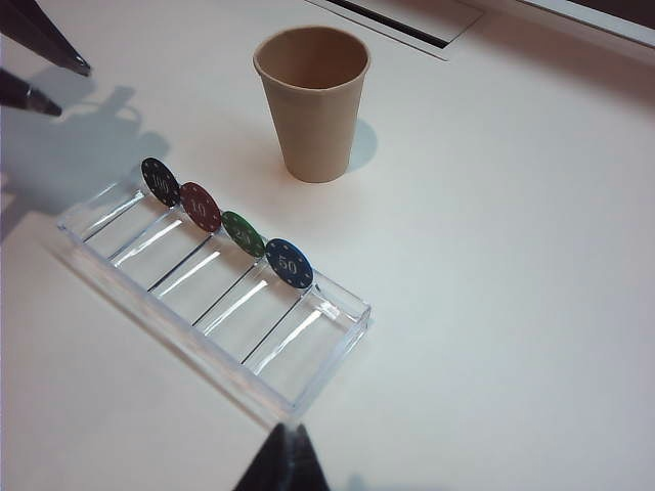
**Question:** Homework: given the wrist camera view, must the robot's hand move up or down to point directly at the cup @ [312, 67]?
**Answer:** The gripper should go up.

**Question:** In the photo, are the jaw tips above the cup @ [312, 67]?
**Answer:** No.

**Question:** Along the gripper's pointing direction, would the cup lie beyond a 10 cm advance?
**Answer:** Yes.

